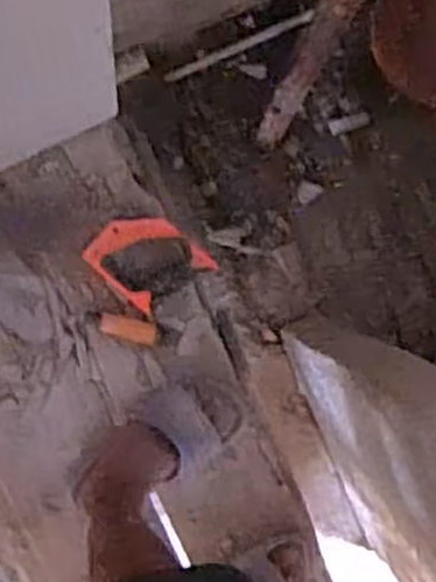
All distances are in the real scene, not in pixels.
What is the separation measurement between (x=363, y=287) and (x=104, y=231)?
1.536 meters

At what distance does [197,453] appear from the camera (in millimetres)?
1259

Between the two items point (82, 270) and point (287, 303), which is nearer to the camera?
point (82, 270)

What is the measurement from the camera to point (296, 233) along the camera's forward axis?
2.594 meters

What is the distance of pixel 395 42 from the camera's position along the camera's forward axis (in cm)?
241.7

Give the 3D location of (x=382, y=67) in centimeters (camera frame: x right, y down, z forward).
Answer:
(43.4, -59.3, 244.9)

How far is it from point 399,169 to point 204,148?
547 mm

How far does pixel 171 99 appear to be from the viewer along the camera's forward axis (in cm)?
242.5

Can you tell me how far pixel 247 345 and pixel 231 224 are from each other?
0.344 meters

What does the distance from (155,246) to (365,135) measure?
57.05 inches

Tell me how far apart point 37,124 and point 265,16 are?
1.288 meters

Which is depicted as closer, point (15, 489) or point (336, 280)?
point (15, 489)

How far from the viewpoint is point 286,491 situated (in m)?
1.295

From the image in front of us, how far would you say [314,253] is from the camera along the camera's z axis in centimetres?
260.1

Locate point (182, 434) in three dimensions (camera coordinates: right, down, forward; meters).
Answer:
(-0.050, 0.202, 1.249)

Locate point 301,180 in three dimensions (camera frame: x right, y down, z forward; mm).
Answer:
(231, -310, 2556)

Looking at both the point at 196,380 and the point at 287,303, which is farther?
the point at 287,303

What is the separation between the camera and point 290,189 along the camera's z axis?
2.570 meters

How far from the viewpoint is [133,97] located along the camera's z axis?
2345mm

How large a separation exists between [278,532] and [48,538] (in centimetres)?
33.3

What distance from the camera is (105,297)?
1226 mm
